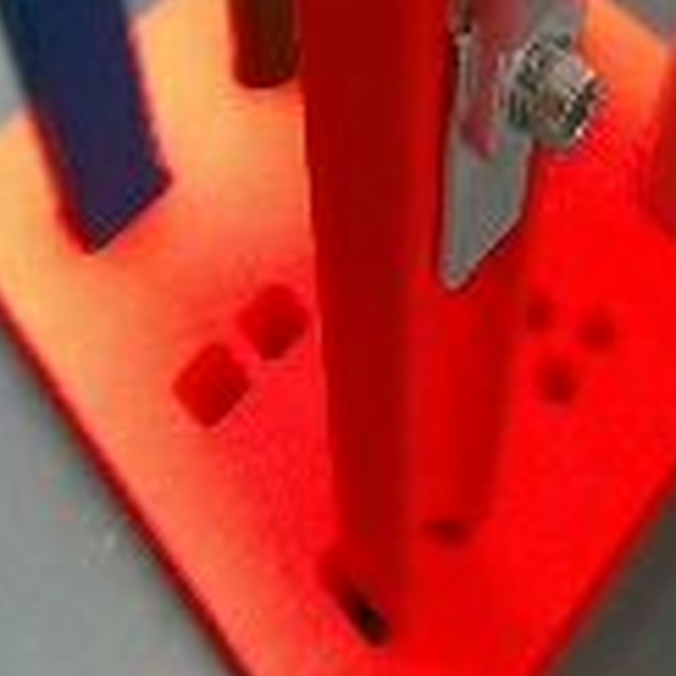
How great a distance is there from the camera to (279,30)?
1.000ft

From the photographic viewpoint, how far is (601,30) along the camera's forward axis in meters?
0.328

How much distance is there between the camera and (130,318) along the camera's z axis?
0.280 meters

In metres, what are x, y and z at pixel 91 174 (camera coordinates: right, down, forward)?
(-0.077, -0.038, 0.274)

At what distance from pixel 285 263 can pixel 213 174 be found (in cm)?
3.9

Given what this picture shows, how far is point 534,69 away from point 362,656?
0.143 meters

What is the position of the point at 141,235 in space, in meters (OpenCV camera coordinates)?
(-0.066, -0.026, 0.294)

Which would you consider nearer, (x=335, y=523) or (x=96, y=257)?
(x=335, y=523)

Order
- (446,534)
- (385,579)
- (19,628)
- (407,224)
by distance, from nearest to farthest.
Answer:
(407,224) < (385,579) < (446,534) < (19,628)

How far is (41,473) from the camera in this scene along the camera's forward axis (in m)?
0.314

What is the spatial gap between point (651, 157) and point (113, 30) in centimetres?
17.1

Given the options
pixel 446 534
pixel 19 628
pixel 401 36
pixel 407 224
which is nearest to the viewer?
pixel 401 36

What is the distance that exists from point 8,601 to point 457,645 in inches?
6.15

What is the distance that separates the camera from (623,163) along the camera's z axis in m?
0.300

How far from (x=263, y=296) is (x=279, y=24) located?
7.5 centimetres

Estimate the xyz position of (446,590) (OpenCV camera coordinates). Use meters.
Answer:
(0.030, 0.052, 0.237)

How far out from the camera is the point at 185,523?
250 mm

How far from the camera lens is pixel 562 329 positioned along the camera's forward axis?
0.272 metres

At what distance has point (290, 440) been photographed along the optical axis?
260 millimetres

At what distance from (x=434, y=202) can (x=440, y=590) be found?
118 millimetres

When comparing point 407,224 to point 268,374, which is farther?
point 268,374

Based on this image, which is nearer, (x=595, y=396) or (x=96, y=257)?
(x=595, y=396)

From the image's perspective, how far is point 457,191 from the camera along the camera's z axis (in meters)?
0.142
